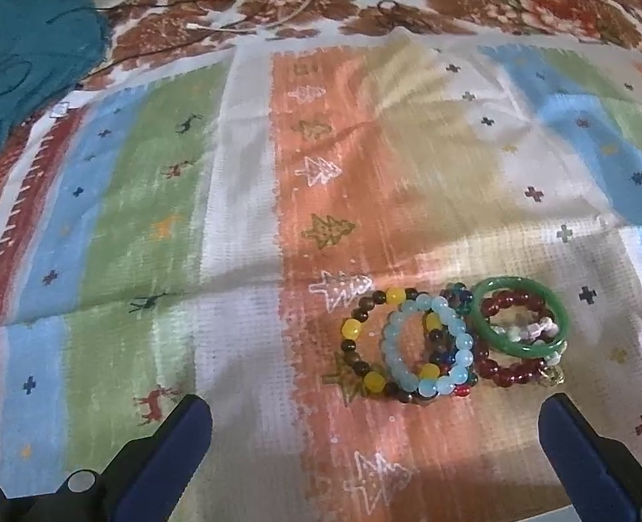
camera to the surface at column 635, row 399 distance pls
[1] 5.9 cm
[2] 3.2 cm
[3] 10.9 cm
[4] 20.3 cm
4

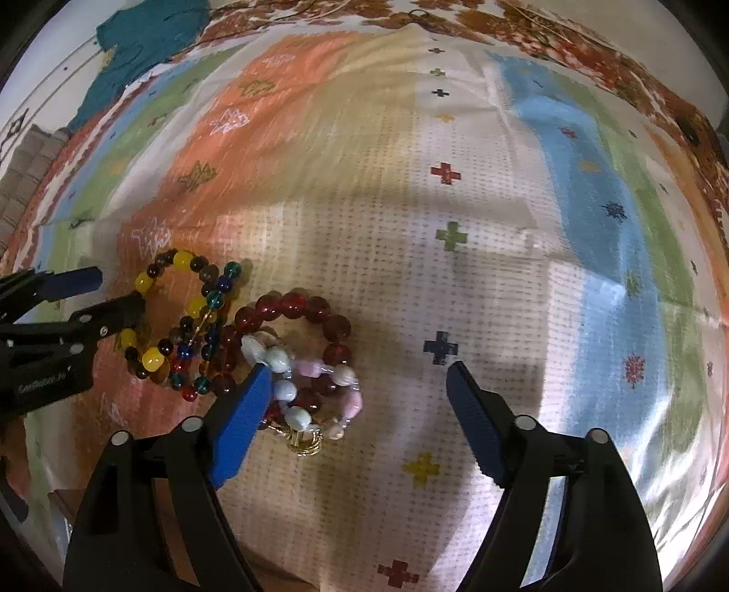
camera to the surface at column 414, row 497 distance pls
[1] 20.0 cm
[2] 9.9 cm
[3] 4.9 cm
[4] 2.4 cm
2

